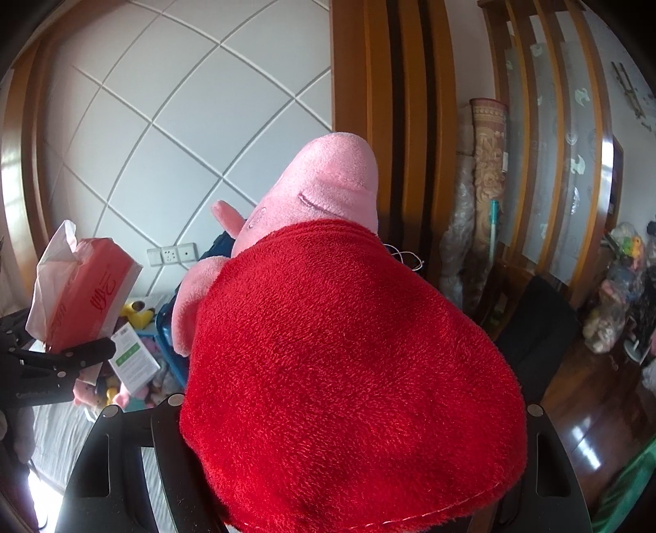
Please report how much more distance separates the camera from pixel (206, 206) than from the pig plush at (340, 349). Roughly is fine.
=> 0.83 m
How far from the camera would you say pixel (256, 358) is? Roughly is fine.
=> 0.06 m
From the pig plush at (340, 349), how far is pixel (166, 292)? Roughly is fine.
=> 1.20 m
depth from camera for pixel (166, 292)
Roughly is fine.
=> 1.01 m
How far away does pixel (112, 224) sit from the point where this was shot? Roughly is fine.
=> 0.82 m
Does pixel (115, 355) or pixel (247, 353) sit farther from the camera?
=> Pixel (115, 355)
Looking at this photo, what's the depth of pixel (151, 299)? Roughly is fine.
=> 0.88 m
